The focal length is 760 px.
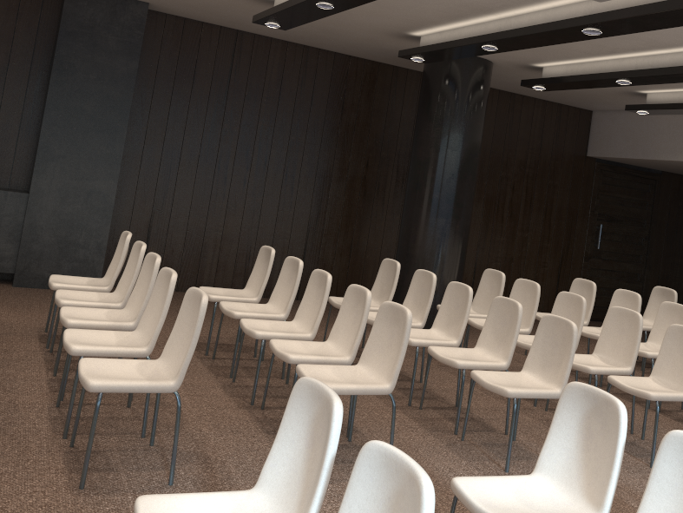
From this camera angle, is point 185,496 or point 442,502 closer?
point 185,496

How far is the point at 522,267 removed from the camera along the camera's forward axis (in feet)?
36.3

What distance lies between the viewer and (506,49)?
6.46 meters

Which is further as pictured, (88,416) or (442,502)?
(88,416)

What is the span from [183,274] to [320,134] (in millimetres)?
2367

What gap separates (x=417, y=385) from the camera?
255 inches

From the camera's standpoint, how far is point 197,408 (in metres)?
5.13

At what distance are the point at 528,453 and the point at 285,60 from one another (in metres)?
5.72

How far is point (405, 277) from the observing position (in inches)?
337

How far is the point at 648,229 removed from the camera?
11994 mm

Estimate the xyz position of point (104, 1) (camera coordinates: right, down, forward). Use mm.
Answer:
(-2524, -2691, 7848)

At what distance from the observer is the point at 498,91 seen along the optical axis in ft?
34.3

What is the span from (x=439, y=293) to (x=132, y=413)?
4326 mm

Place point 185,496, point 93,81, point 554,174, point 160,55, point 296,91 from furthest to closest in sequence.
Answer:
point 554,174 → point 296,91 → point 160,55 → point 93,81 → point 185,496

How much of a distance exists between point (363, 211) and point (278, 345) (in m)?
5.00

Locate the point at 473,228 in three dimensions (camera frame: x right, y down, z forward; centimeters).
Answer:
(184, -39, 1062)

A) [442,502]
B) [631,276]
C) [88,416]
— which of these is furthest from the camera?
[631,276]

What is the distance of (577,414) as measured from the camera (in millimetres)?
3302

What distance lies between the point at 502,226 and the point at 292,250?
3.15 meters

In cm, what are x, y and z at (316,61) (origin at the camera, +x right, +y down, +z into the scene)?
(-32, -243, 931)

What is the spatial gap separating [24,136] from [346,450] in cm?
536

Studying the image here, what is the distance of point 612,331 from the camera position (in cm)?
629

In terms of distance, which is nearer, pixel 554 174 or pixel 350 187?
pixel 350 187
